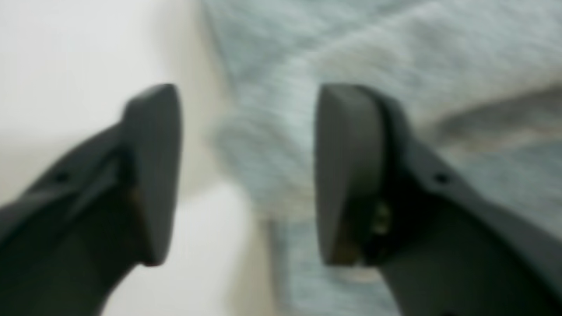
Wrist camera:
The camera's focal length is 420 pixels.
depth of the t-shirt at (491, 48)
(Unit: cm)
16.5 centimetres
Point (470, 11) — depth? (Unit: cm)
16.7 centimetres
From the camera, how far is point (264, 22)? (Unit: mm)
181 millimetres
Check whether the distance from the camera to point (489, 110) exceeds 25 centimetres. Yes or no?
no
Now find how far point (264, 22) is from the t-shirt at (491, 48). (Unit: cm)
9.1 centimetres
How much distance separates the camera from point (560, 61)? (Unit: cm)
16.6 centimetres
